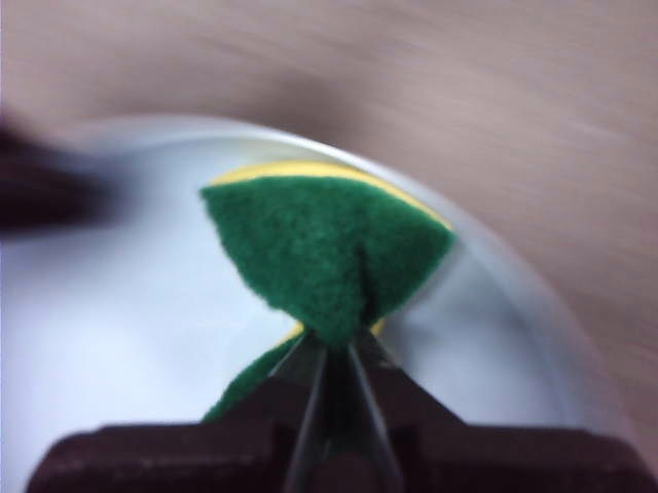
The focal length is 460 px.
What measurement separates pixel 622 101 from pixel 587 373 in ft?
0.551

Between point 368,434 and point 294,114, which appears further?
point 294,114

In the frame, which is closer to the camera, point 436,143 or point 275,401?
point 275,401

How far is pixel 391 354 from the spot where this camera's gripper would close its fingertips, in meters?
0.119

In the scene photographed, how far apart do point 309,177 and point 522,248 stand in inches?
6.26

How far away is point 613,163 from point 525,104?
62 mm

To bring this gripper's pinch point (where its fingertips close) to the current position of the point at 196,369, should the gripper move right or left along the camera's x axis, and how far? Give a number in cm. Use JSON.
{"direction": "left", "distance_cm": 7.5}

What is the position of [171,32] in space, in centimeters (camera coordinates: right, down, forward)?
(-11.5, -14.8, 32.3)

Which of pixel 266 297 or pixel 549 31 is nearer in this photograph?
pixel 266 297

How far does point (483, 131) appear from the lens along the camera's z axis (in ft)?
0.930

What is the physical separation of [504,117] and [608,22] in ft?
0.339

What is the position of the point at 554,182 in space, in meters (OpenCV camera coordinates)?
(0.126, -0.037, 0.270)

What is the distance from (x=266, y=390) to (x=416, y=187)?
0.641 ft

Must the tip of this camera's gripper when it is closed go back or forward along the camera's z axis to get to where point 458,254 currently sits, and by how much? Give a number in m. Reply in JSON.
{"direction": "forward", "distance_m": 0.124}

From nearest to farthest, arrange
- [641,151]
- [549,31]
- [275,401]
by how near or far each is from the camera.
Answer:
[275,401], [641,151], [549,31]

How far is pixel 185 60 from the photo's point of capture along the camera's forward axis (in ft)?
1.033

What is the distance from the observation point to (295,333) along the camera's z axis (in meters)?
0.134

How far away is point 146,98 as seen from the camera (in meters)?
0.308

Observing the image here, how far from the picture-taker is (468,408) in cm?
23.3

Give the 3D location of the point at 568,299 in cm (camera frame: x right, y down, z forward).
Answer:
(12.2, 2.9, 24.7)

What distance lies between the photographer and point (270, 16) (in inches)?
12.64

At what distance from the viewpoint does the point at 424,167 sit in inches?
10.93

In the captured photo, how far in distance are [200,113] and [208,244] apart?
0.094 m

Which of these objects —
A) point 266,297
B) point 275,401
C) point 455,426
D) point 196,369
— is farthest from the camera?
point 196,369

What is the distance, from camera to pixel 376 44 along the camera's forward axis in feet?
1.012

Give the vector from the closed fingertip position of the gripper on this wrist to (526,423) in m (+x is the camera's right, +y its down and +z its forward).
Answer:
(0.092, 0.061, 0.091)

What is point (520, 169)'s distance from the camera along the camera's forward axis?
274 millimetres
